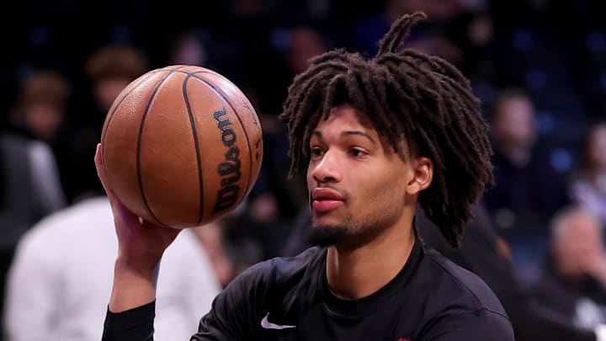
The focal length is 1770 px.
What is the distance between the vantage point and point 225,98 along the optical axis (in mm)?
4641

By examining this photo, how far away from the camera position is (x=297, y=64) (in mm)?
15164

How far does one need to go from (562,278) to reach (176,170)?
8.41 m

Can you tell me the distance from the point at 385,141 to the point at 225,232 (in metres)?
7.50

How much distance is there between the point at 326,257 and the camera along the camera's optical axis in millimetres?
4836

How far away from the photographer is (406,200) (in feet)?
15.3

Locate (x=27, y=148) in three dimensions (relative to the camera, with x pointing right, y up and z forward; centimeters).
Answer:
(-156, 12, 1000)

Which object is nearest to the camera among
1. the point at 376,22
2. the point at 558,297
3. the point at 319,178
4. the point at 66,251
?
the point at 319,178

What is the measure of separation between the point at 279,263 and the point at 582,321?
672 centimetres

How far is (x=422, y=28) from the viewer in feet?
55.6

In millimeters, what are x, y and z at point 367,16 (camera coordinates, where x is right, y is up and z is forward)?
(671, 1606, 18437)

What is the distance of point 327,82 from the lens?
461 centimetres

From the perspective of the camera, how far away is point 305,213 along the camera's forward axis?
7.28 meters

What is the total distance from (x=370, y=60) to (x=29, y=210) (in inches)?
217

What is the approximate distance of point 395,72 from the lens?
178 inches

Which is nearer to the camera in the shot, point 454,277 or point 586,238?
point 454,277

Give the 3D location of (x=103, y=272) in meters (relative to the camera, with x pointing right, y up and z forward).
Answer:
(-0.80, -0.41, 7.05)

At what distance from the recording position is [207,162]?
4465 mm

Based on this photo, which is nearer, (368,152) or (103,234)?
(368,152)

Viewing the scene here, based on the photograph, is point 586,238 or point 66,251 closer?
point 66,251

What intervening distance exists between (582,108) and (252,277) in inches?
594

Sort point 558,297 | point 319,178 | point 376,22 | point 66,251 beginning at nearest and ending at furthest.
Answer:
point 319,178, point 66,251, point 558,297, point 376,22

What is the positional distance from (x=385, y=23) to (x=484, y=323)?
12658 mm
